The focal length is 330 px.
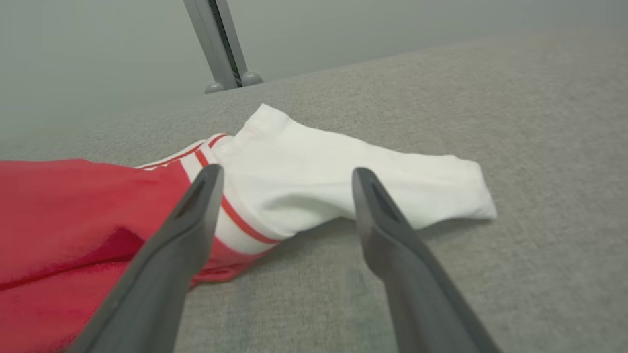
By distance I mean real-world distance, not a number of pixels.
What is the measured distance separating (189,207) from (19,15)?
666mm

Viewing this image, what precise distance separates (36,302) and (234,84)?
52.2 centimetres

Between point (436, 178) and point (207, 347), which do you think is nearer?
point (207, 347)

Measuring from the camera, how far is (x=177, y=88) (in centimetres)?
59.4

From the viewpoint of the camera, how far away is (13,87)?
0.565 metres

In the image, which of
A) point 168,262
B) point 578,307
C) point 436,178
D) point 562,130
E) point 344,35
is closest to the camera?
point 168,262

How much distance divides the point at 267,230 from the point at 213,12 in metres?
0.518

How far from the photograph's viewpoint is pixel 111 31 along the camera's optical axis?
1.696 feet

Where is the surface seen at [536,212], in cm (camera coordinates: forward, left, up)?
(15.2, -9.8, -1.6)

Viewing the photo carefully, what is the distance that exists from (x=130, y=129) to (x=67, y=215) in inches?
5.42

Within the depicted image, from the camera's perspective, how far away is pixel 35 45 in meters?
0.518

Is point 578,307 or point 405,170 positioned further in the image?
point 405,170

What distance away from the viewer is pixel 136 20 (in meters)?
0.511

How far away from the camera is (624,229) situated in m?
0.140

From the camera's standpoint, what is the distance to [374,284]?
138 mm

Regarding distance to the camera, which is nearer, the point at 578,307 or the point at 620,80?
the point at 578,307

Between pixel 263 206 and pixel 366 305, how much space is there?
0.183ft

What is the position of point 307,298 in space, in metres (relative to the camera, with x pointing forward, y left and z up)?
(0.137, 0.003, -0.050)

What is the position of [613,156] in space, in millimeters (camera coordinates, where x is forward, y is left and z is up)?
(169, -150, 10)

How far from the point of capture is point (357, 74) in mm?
287

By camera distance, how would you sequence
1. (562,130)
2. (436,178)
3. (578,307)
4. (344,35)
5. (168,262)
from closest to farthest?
(168,262) → (578,307) → (436,178) → (562,130) → (344,35)

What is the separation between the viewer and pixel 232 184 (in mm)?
146

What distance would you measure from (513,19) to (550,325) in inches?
23.90
